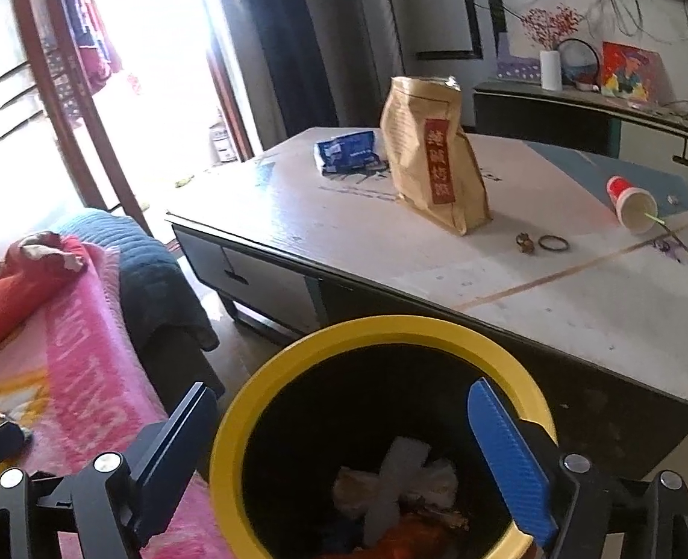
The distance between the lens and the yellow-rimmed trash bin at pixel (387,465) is 41.6 cm.
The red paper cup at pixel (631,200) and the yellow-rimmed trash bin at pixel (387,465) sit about 57.2 cm from each other.
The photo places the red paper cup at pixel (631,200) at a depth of 48.1 cm.
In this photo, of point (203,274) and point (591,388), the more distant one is point (203,274).
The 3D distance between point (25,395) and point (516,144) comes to 112.1 cm.
